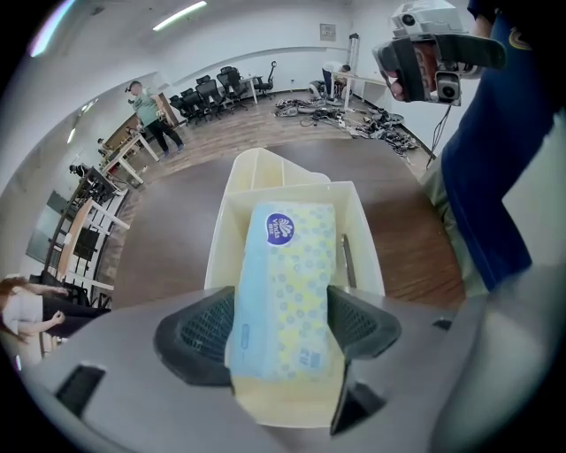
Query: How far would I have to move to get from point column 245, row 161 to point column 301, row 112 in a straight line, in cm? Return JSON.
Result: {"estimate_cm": 298.3}
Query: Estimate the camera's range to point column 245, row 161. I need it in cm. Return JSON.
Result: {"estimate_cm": 15.0}
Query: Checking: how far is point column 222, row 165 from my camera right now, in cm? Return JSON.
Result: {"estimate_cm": 32.3}
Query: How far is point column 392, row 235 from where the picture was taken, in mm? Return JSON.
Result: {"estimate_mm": 180}
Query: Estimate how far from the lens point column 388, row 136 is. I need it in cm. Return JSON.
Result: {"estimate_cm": 146.6}
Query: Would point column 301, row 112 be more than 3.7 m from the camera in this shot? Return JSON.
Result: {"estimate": false}
